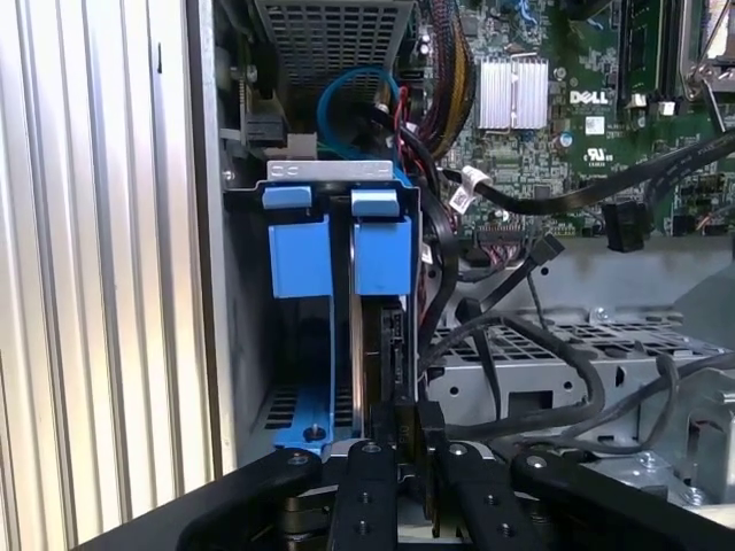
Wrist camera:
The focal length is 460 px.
**What is the Euclidean distance between the surface at (333, 154) and the surface at (339, 51)? (Unit: mm) Format: JSON**
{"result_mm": 49}

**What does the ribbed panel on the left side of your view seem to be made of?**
The ribbed panel seems to be made of metal.

**What's the length of the vector from the spot at (373, 310) to the surface at (261, 39)? (Unit: mm) Format: JSON**
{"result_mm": 113}

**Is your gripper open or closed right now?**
Closed, or nearly so

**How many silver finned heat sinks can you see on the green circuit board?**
Just one

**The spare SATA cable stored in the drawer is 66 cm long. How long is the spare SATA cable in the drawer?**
The spare SATA cable is 66 cm long.

**Which of the surface at (45, 398) or the spot at (373, 310) is the shorter distance from the camera? Format: JSON**
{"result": "spot at (373, 310)"}

**What's the camera's distance to the surface at (333, 154)? (Unit: mm) Format: JSON**
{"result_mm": 224}

